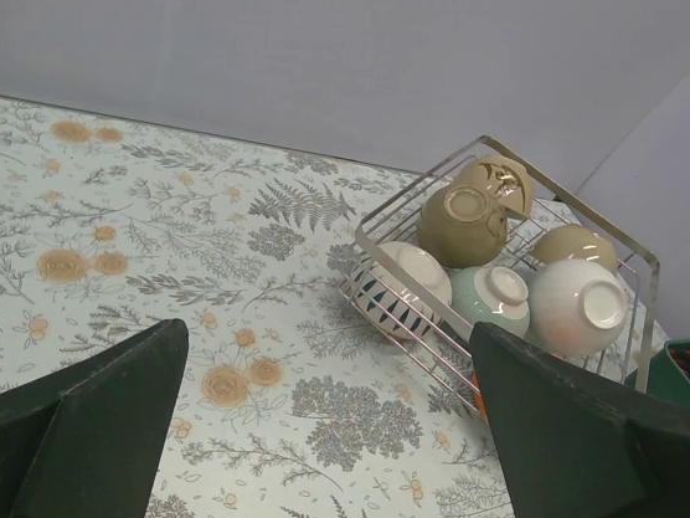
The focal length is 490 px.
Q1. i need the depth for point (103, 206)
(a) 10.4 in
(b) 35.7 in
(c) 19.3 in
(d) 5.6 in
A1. (c)

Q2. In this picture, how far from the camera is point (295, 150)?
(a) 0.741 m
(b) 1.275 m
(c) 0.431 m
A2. (a)

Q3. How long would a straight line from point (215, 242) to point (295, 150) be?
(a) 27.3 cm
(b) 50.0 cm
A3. (a)

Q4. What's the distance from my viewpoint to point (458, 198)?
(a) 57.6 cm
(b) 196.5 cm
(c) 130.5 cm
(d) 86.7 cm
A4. (a)

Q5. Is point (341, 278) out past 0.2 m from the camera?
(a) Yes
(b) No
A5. (a)

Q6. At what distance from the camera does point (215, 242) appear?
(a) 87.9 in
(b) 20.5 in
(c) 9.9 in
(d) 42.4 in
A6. (b)

